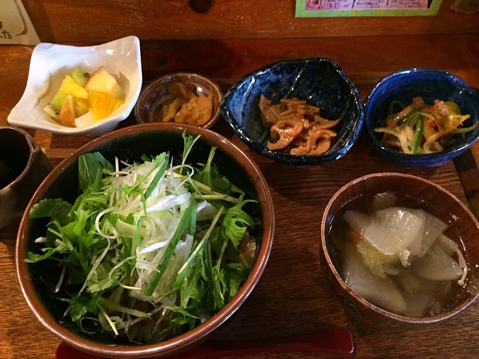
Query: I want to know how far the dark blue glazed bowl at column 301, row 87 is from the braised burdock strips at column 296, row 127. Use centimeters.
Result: 4.3 cm
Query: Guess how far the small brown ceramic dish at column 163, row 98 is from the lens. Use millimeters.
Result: 456 mm
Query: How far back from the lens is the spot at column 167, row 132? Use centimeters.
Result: 36.2 cm
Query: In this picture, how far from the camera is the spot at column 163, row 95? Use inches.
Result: 18.0 in
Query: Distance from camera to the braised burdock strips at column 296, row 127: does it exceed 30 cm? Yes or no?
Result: yes
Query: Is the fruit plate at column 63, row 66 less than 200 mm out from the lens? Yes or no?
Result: no
